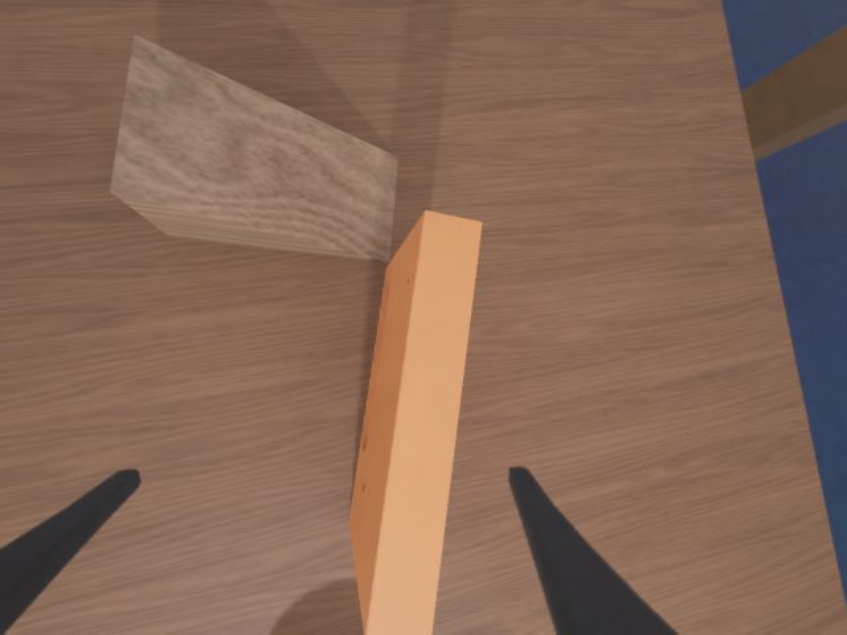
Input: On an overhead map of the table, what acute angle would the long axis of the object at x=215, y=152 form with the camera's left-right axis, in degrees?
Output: 4
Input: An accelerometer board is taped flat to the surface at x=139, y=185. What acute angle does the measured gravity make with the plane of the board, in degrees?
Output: 61
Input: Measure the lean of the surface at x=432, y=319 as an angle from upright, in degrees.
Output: 90
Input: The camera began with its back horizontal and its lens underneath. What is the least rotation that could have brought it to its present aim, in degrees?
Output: 13
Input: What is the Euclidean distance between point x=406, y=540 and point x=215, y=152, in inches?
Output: 10.7
